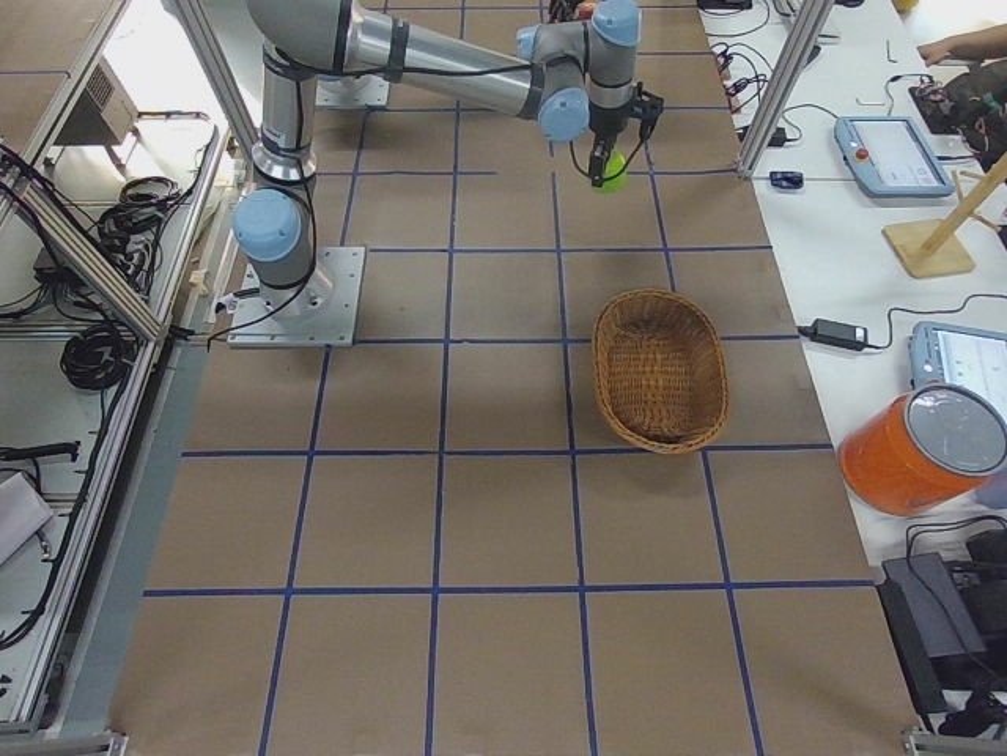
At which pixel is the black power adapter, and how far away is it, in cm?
(828, 333), 125.4 cm
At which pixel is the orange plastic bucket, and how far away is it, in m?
(924, 448), 0.920 m
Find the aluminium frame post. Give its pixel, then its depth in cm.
(807, 33), 109.8 cm
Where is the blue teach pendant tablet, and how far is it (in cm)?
(888, 158), 152.0 cm
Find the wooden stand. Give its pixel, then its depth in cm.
(927, 249), 137.1 cm
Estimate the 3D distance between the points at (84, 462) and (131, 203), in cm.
106.5
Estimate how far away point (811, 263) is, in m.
1.38
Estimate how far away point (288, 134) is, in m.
1.00
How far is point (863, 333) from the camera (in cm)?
125.4
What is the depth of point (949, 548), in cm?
104.5
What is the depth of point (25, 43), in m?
1.65
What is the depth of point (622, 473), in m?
1.04
